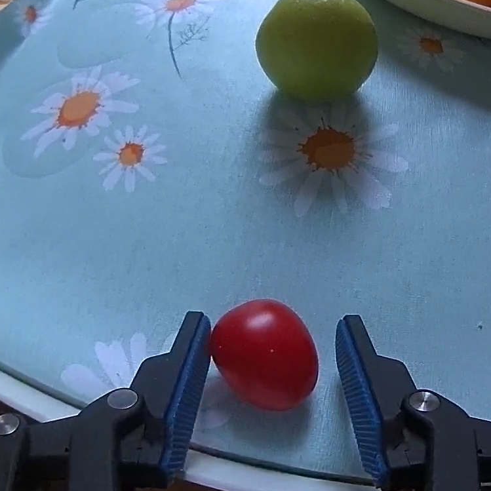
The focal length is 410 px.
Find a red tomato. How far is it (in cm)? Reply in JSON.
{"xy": [264, 351], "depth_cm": 10.7}
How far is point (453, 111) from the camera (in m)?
0.181
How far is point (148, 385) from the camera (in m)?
0.085
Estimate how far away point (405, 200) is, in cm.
15.8
